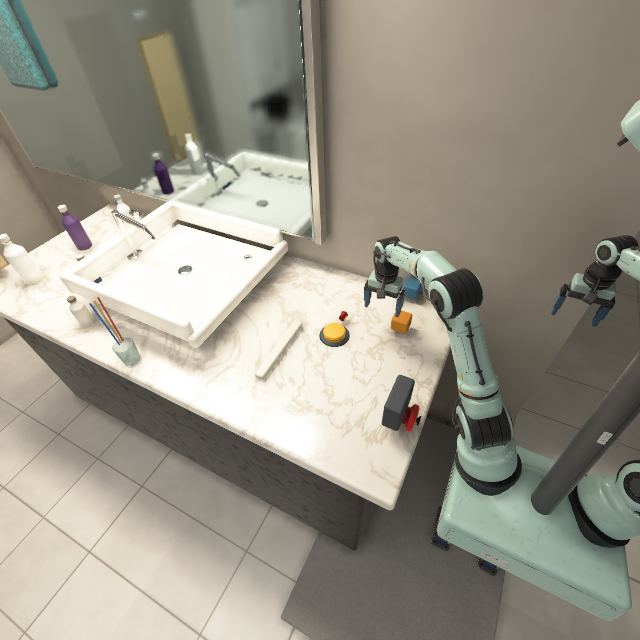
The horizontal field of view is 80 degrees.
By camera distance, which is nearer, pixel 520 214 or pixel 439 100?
pixel 439 100

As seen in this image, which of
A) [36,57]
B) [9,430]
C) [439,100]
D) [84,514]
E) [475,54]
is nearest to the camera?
[475,54]

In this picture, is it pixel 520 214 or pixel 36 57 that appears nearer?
pixel 520 214

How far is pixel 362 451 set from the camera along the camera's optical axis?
1047mm

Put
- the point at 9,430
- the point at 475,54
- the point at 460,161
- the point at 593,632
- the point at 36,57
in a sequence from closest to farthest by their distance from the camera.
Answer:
the point at 475,54, the point at 460,161, the point at 593,632, the point at 36,57, the point at 9,430

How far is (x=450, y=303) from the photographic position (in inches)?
30.33

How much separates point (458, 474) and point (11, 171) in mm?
2785

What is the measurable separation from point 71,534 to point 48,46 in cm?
198.8

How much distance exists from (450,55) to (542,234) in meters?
0.552

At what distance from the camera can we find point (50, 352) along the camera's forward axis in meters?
1.698

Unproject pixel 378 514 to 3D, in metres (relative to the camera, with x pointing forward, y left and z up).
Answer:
(1.645, -0.254, -0.845)

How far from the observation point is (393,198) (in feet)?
4.138

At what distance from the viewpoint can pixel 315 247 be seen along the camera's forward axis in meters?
1.574

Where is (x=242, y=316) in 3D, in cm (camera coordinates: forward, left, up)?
(142.6, 29.2, 1.3)

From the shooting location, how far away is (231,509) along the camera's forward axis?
170.1cm

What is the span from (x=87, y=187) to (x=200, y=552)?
75.44 inches

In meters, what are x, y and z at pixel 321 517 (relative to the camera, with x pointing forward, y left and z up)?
(1.443, -0.006, -0.752)

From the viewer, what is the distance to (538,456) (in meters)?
1.010

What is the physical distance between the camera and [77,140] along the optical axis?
173.5 cm

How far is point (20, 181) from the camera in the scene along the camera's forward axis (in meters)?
2.264

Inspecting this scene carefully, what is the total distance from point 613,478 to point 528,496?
0.179 metres

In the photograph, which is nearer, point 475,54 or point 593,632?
point 475,54

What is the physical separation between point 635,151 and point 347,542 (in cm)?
156.3
